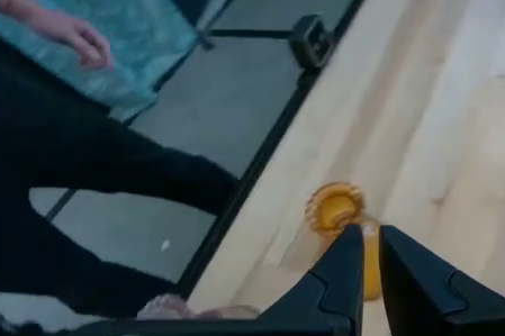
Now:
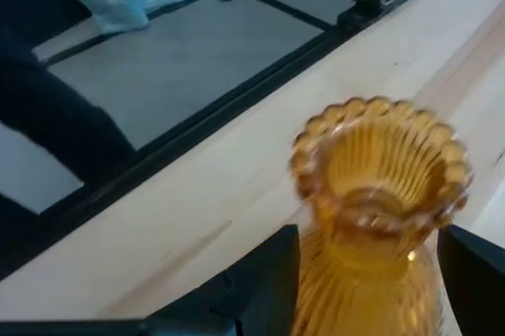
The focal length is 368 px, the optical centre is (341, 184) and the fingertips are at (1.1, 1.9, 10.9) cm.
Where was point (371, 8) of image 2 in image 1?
[313, 69]
